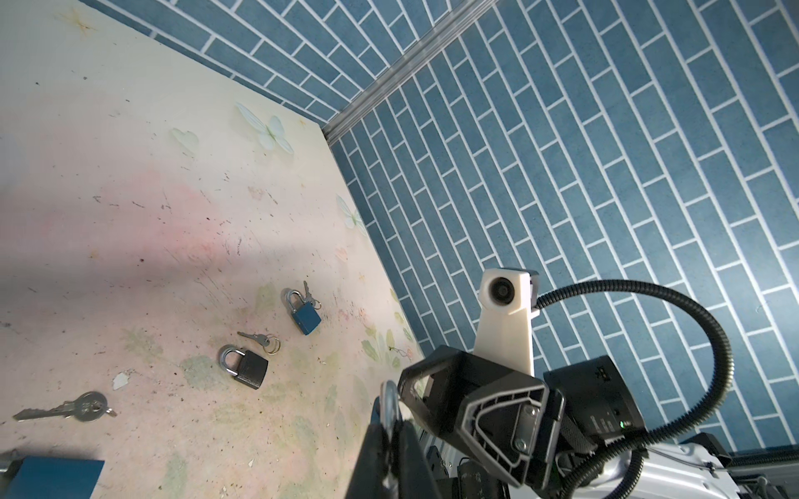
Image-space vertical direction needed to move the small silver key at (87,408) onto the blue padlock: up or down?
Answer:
up
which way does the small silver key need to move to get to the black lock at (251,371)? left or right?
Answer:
right
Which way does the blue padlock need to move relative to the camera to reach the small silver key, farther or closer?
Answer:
closer
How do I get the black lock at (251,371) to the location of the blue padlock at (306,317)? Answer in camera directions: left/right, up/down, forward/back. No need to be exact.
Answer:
1in to the right / 2in up / 4in forward
